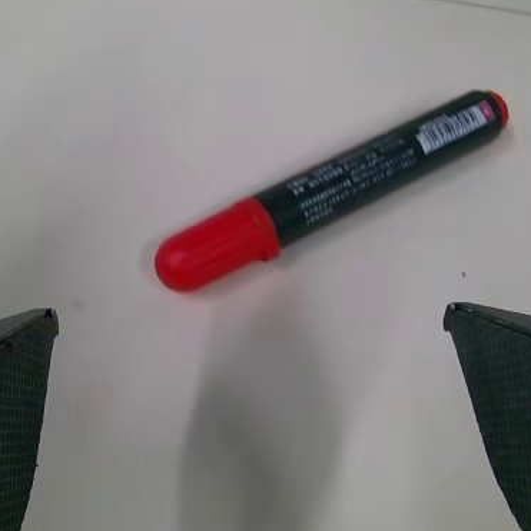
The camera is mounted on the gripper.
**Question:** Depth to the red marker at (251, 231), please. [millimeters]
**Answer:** 167 millimeters.

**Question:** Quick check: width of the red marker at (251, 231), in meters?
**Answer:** 0.017 meters.

